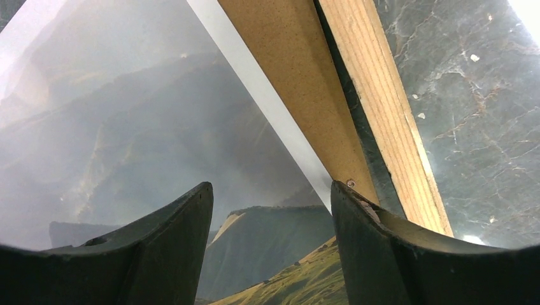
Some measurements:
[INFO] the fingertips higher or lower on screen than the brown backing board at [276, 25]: lower
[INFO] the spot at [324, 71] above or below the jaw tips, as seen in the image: above
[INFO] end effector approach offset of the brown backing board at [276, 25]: 4 cm
